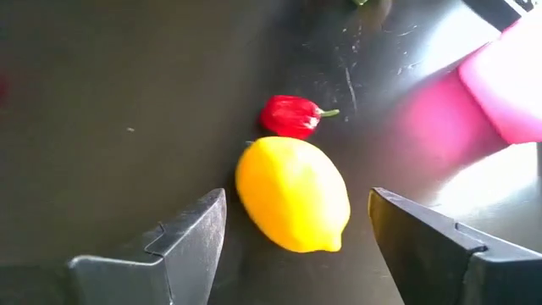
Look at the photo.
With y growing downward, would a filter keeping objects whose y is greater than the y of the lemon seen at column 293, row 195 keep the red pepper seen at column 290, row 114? No.
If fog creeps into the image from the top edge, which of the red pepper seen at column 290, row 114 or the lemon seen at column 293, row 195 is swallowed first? The red pepper.
